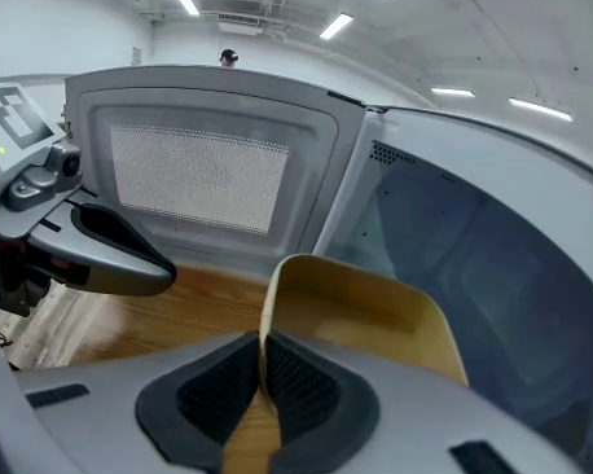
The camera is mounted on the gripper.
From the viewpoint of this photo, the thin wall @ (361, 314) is 17 cm away.
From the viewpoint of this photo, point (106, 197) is 18 cm away.
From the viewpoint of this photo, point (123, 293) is 10 cm away.
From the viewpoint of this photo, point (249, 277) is 27 cm away.
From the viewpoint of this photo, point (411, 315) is 18 cm away.
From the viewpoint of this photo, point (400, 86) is 412 cm away.
